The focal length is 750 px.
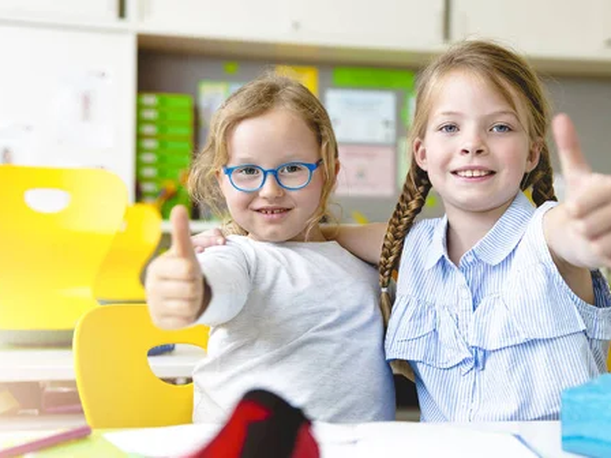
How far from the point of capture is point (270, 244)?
98 cm

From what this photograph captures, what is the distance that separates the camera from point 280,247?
0.97 meters

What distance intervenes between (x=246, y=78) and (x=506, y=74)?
2.34 metres

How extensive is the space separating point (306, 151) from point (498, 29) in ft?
7.62

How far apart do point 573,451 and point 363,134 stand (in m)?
2.79

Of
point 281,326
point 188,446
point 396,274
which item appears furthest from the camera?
point 396,274

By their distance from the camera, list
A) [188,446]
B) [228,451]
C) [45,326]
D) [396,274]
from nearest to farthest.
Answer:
[228,451]
[188,446]
[396,274]
[45,326]

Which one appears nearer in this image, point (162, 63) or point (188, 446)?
point (188, 446)

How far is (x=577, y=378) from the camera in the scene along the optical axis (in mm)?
838

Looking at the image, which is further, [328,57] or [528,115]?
[328,57]

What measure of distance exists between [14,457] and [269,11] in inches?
101

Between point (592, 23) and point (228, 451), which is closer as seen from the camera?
point (228, 451)

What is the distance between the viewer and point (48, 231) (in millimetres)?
1369

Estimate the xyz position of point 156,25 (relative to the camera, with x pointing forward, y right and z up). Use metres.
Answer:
(2.80, -0.56, 0.76)

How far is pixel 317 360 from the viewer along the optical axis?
2.93ft

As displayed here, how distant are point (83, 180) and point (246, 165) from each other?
0.63 metres

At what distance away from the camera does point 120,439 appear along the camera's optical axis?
2.00ft

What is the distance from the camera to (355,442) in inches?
23.9

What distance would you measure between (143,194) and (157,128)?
26 centimetres

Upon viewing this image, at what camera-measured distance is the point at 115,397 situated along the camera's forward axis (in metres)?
0.93

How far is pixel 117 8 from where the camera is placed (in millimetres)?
2814

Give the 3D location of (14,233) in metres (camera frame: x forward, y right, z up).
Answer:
(1.35, -0.52, -0.01)

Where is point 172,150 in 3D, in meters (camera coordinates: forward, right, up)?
(2.95, -0.52, 0.31)
